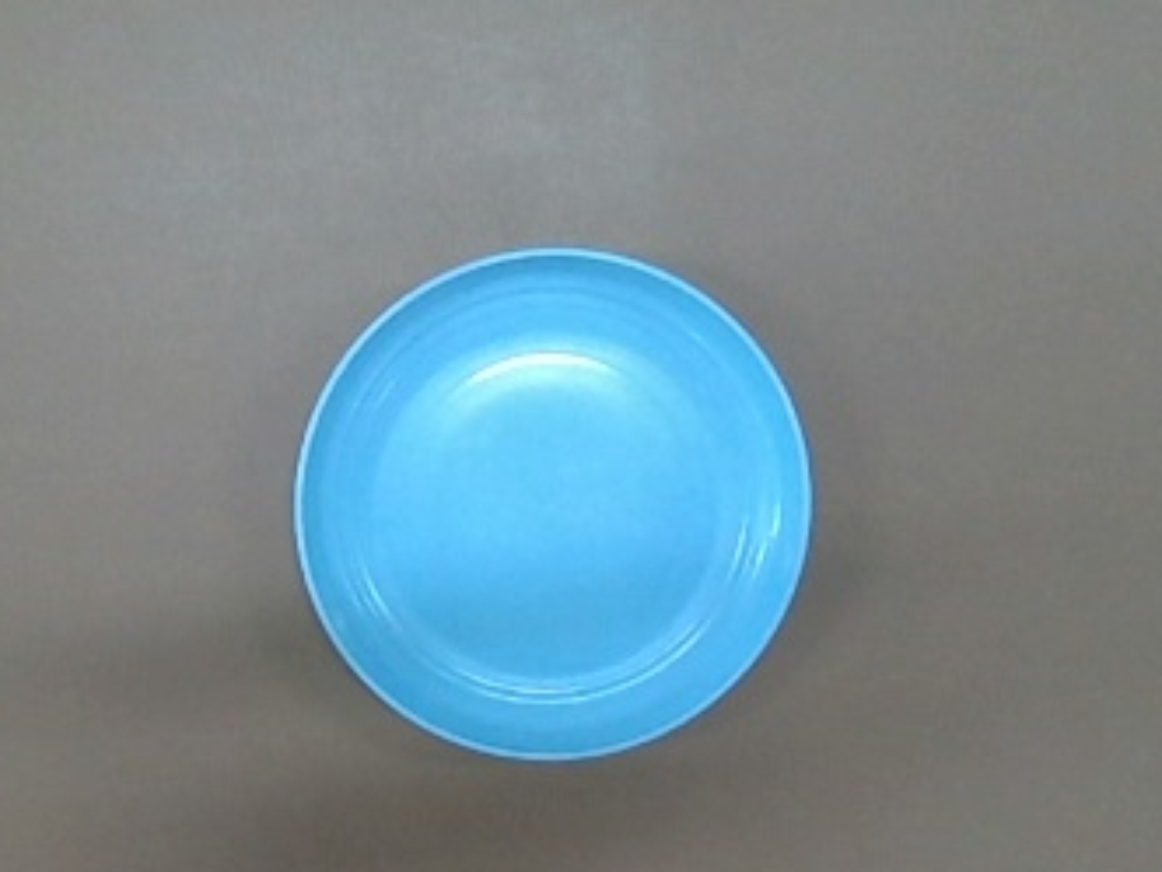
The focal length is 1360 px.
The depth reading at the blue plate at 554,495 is 0.54m.
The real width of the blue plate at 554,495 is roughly 0.20m.
